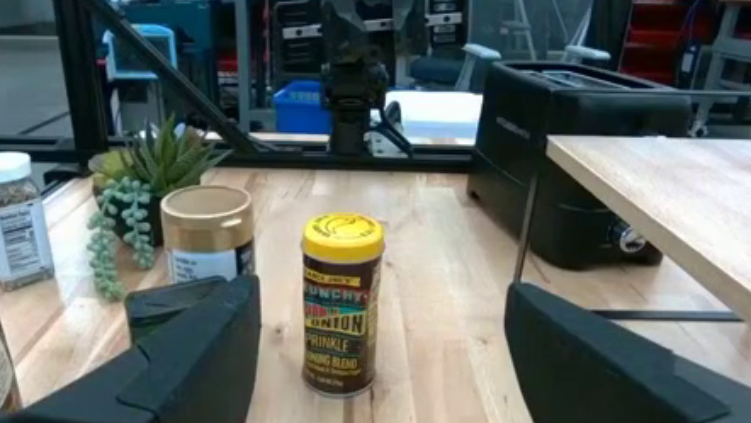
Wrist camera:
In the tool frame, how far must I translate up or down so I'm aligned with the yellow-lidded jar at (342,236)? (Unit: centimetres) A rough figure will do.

7 cm down

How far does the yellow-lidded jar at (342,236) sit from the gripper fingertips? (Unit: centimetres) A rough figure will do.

about 21 cm

